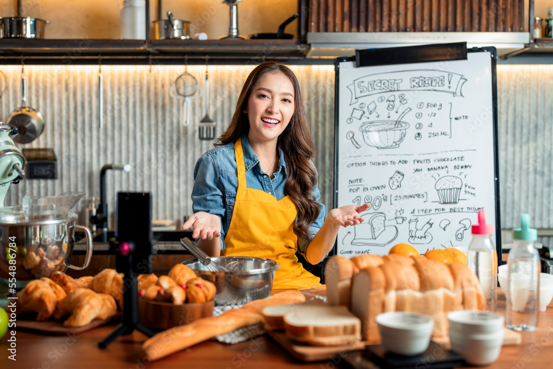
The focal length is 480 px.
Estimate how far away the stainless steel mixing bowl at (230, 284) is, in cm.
119.9
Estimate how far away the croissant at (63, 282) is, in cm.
122.2
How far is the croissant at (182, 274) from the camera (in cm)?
116.1
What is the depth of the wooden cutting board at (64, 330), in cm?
106.9
